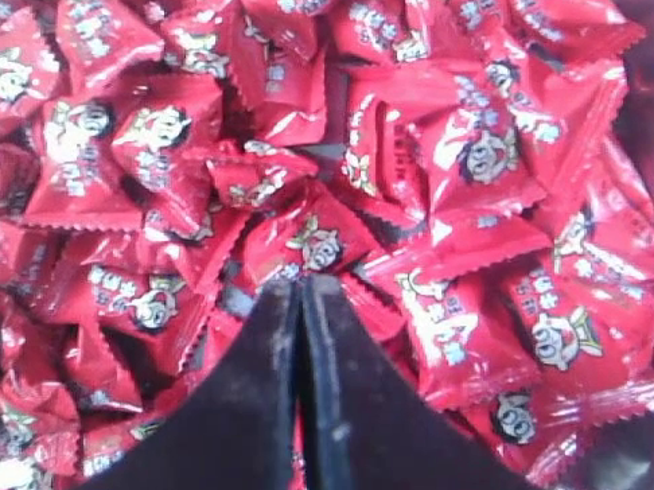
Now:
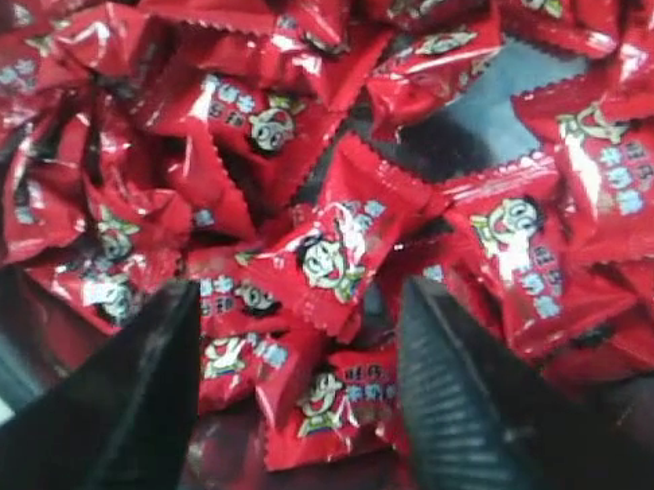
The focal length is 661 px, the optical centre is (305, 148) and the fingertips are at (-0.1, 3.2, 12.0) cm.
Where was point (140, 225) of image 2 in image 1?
[35, 415]
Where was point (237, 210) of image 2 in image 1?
[128, 388]
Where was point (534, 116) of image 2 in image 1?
[379, 276]
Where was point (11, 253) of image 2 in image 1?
out of view
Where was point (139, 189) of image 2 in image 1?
[29, 384]
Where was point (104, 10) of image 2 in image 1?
out of view
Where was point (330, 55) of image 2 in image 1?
[193, 242]
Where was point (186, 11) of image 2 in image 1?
[65, 216]
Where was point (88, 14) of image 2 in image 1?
out of view
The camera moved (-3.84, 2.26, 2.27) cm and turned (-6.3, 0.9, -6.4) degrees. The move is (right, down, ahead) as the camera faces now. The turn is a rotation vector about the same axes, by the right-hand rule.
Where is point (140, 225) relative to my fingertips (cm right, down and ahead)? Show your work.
Match in image 1: (35, 415)
Lens distortion: small
With the camera's turn undone = (35, 415) rotated by (6.3, -0.9, 6.4) degrees = (9, 304)
Parallax in x = 9 − 140 = -131 px
Pixels from centre = 9 − 305 = -296 px
Depth = (focal length × move right − pixels from centre × move ahead) ÷ parallax = (661 × (-3.84) − (-296) × 2.27) ÷ (-131) = (-2538.24 − (-671.92)) ÷ (-131) = -1866.32 ÷ (-131) = 14.2 cm
Right of the camera = (x − centre x) × depth ÷ focal length = (140 − 305) × 14.2 ÷ 661 = -3.5 cm
Down from the camera = (y − centre y) × depth ÷ focal length = (225 − 148) × 14.2 ÷ 661 = 1.7 cm
Offset = (right, down, depth) − fingertips = (-3.5, 1.7, 14.2) − (-0.1, 3.2, 12.0) = (-3.4, -1.5, 2.2) cm
Between the fingers? no
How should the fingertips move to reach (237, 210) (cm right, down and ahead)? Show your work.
Match in image 1: (128, 388)
Lens distortion: small
With the camera's turn undone = (128, 388) rotated by (6.3, -0.9, 6.4) degrees = (102, 289)
Parallax in x = 102 − 237 = -135 px
Pixels from centre = 102 − 305 = -203 px
Depth = (focal length × move right − pixels from centre × move ahead) ÷ parallax = (661 × (-3.84) − (-203) × 2.27) ÷ (-135) = (-2538.24 − (-460.81)) ÷ (-135) = -2077.43 ÷ (-135) = 15.4 cm
Right of the camera = (x − centre x) × depth ÷ focal length = (237 − 305) × 15.4 ÷ 661 = -1.6 cm
Down from the camera = (y − centre y) × depth ÷ focal length = (210 − 148) × 15.4 ÷ 661 = 1.4 cm
Offset = (right, down, depth) − fingertips = (-1.6, 1.4, 15.4) − (-0.1, 3.2, 12.0) = (-1.5, -1.8, 3.4) cm
Between the fingers? no
